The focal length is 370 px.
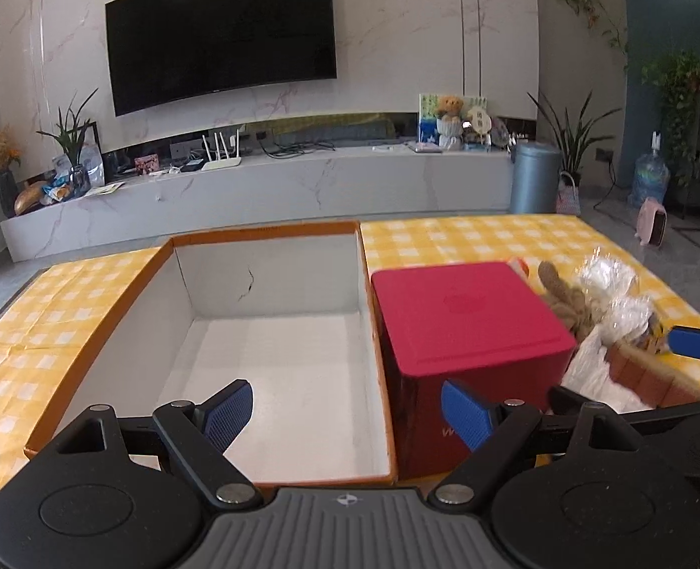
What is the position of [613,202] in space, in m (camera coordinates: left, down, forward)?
(-1.742, -0.551, 1.969)

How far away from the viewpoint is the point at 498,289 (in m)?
0.25

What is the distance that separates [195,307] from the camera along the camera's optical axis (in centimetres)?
40.3

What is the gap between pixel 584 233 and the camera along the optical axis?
60.1cm

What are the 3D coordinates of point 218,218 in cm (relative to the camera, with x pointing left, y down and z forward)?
(63.2, -31.9, 170.3)

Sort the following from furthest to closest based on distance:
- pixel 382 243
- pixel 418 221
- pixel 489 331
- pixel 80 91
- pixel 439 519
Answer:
pixel 80 91 > pixel 418 221 > pixel 382 243 > pixel 489 331 > pixel 439 519

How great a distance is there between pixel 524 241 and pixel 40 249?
7.874 feet

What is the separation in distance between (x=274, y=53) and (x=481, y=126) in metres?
1.08

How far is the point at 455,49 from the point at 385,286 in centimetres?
185.1

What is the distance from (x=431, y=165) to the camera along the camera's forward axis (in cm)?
165.6

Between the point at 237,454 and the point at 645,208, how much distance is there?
2014 millimetres

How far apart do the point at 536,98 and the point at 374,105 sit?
3.057 feet

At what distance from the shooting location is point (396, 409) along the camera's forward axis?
20.4 cm

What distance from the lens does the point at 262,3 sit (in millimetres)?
1312

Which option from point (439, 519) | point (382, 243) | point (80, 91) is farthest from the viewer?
point (80, 91)

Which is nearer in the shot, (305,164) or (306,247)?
(306,247)

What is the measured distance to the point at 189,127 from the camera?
167.9cm

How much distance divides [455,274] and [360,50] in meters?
1.72

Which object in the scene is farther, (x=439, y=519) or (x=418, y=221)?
(x=418, y=221)

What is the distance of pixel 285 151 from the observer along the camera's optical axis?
1756mm

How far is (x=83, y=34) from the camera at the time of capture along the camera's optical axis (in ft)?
4.18

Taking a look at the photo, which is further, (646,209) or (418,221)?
(646,209)

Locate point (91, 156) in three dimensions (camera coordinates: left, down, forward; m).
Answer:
(1.443, -0.731, 1.631)
